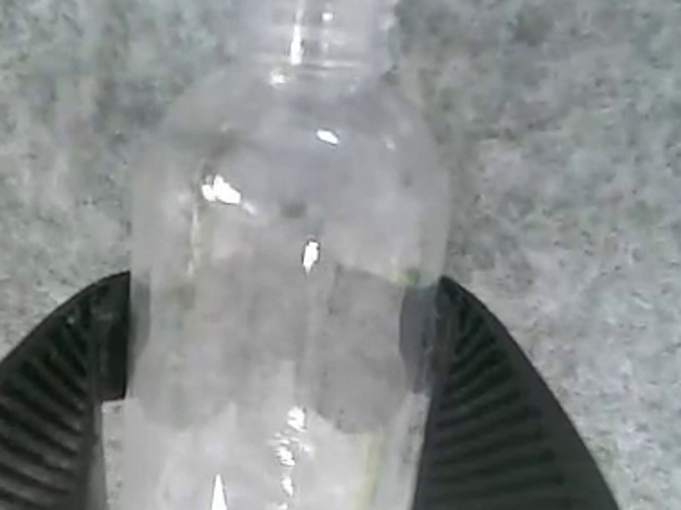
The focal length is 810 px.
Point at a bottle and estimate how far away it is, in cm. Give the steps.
Position in the image: (291, 184)
Edge pixels: (132, 270), (435, 282)
Apparent span = sqrt((435 - 132)^2 + (282 - 270)^2) = 303 px
True span: about 4.8 cm
Depth = focal length * true span / apparent span = 810 * 4.8 / 303 = 12.8 cm
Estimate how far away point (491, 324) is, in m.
0.12
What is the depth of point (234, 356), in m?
0.13
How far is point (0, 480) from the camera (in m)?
0.09
